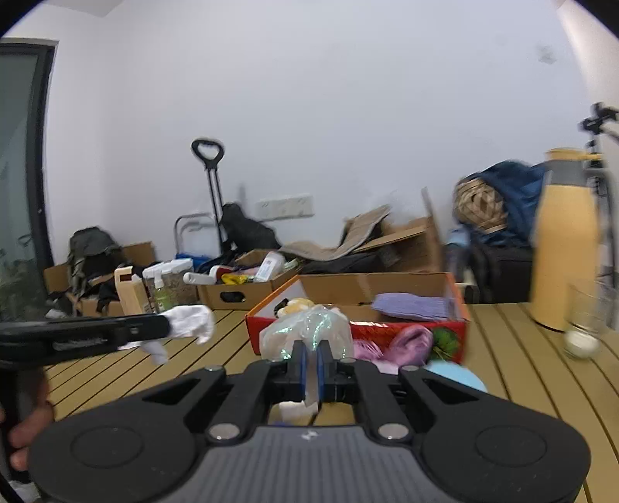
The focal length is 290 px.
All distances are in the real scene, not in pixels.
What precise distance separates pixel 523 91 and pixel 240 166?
4.338 ft

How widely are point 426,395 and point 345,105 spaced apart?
1.21m

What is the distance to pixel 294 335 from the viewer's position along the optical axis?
0.14 meters

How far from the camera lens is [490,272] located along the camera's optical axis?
0.53 metres

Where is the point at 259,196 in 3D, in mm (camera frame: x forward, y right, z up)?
(1242, -232, 374)

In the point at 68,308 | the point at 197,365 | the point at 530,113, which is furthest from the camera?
the point at 68,308

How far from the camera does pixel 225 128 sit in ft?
3.89

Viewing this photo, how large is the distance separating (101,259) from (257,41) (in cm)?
142.8

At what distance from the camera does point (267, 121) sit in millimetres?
1124

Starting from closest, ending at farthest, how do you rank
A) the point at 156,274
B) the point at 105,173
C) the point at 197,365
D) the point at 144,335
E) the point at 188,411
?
the point at 188,411 → the point at 144,335 → the point at 197,365 → the point at 156,274 → the point at 105,173

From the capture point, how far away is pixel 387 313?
19.86 inches

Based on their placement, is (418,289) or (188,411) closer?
(188,411)

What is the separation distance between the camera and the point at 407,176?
1.03 m

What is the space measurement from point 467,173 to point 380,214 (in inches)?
18.42

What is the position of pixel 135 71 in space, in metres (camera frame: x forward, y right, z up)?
(1.204, -1.114, 1.326)

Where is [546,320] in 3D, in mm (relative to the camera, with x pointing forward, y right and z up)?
(383, 419, -72)

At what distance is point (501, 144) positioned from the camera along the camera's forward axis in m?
0.86

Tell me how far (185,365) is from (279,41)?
135.3 cm

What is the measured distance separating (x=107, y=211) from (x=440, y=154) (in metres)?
1.97

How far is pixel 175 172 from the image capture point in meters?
1.33

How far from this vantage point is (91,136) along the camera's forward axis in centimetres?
142.9

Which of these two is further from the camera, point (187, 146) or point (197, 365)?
point (187, 146)

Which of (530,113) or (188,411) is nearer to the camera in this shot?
(188,411)
